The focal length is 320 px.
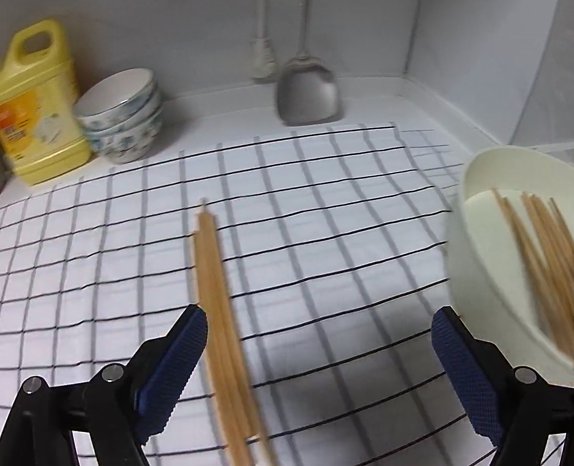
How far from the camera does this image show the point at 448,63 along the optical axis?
0.41 meters

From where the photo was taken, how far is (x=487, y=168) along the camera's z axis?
11.24 inches

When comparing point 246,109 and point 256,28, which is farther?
point 246,109

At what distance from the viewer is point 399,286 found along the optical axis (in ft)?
0.85

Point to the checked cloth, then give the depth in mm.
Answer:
(330,209), 322 mm

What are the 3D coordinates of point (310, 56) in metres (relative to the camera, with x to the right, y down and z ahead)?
(0.029, -0.249, 0.398)

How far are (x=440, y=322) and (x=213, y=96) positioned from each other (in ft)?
1.50

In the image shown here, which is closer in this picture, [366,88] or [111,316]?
[111,316]

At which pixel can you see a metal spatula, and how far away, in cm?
[308, 93], 40.0 cm

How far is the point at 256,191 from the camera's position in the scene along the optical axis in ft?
1.11

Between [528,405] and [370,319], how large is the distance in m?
0.19

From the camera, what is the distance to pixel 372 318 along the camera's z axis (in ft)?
0.79

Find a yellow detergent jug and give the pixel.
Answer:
(33, 106)

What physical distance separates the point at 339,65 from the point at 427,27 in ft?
0.57

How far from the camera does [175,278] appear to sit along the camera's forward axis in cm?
26.6

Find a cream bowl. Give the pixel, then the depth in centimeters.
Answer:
(480, 261), 18.0 centimeters

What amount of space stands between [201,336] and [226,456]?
12.7 cm

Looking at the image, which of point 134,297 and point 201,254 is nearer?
point 134,297

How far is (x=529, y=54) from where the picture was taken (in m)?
0.26

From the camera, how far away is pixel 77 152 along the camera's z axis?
365 millimetres

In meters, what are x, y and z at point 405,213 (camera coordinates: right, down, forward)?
(0.124, -0.020, 0.315)
